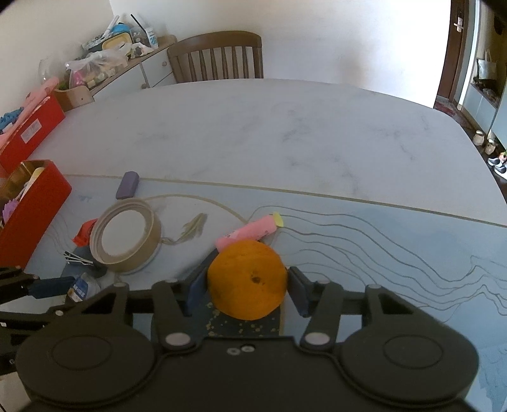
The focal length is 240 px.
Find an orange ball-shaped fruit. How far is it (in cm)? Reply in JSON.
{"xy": [247, 278], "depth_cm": 12.1}
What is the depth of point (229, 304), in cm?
12.4
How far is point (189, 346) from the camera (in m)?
0.054
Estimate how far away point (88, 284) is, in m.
0.182
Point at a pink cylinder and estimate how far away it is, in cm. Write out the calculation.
Location: (261, 228)
Endpoints: (216, 247), (275, 222)
Size in pixels = sqrt((275 - 216)**2 + (247 - 222)**2) = 64 px
Actual size ~ 5.3 cm
Distance from the camera = focal length * actual size / size in pixels = 240 * 5.3 / 64 = 19.9 cm
